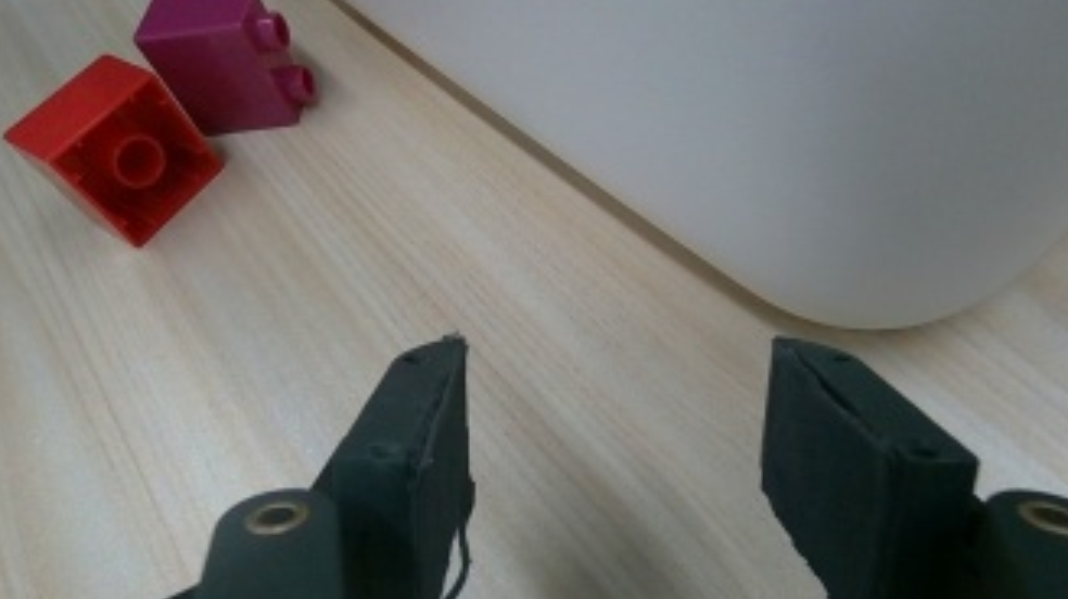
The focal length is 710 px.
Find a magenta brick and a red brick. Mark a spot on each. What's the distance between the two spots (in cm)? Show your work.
Magenta brick: at (213, 47), depth ≈ 17.4 cm
Red brick: at (115, 144), depth ≈ 16.5 cm
Difference across the image ≈ 3.3 cm
Depth difference = 17.4 − 16.5 = 0.9 cm
Distance = √(difference across the image² + depth difference²) = √(3.3² + 0.9²) = 3.4 cm
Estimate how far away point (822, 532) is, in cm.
8.1
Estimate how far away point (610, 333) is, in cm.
14.9
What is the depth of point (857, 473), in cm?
7.3
